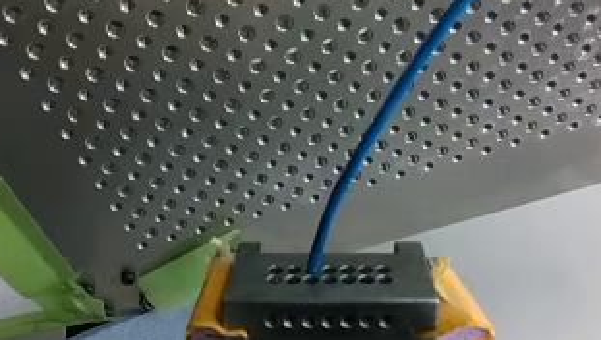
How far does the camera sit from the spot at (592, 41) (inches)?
The depth of the spot at (592, 41) is 13.6 in.

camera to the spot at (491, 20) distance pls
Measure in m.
Seen from the camera, the spot at (491, 20) lies at a depth of 0.324 m.

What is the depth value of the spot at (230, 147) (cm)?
Looking through the camera, the spot at (230, 147) is about 35.7 cm away.

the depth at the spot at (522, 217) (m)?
The distance between the lens and the spot at (522, 217) is 0.910 m.

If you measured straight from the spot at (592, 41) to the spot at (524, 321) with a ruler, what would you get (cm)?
The segment joining the spot at (592, 41) and the spot at (524, 321) has a length of 58.1 cm.

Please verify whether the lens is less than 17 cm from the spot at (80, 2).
no

